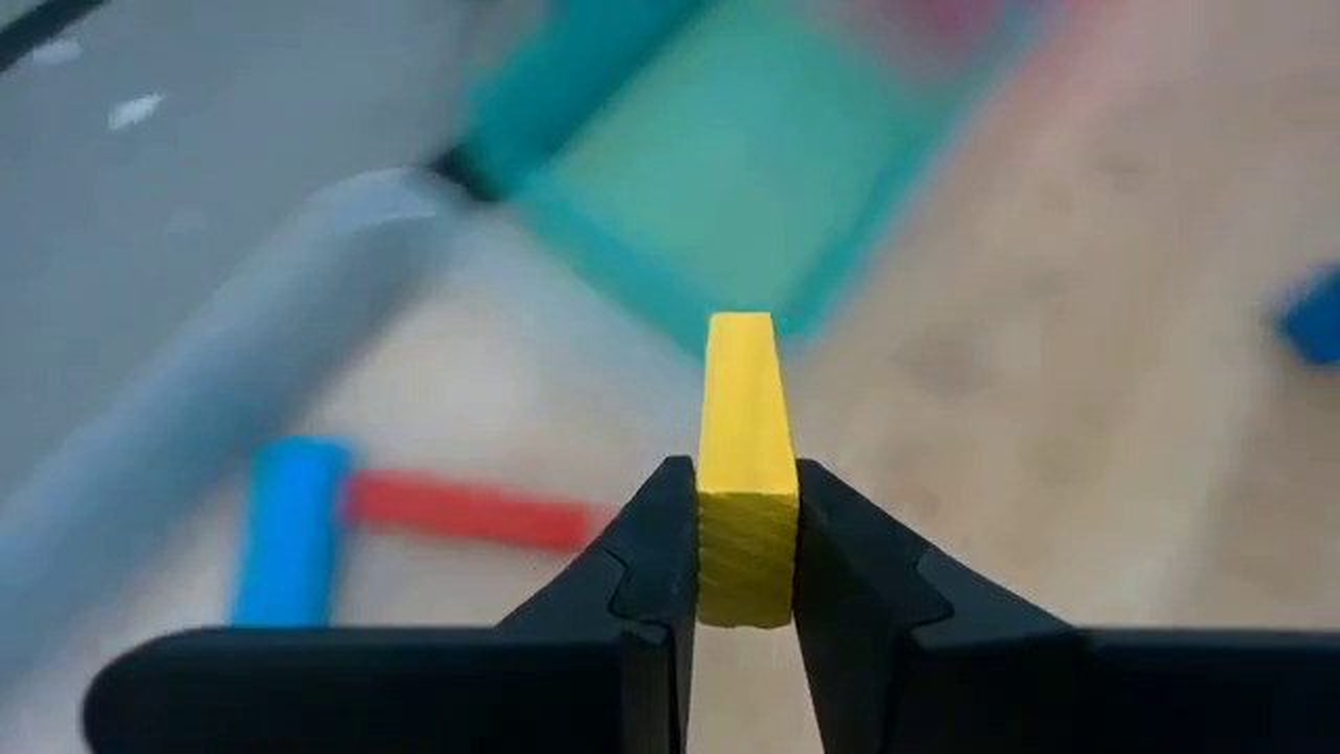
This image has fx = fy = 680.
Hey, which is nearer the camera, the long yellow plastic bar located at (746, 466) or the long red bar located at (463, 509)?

long yellow plastic bar

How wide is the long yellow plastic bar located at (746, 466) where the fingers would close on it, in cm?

1.4

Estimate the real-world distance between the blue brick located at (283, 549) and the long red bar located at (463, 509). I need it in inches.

2.1

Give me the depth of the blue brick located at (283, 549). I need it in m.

0.202

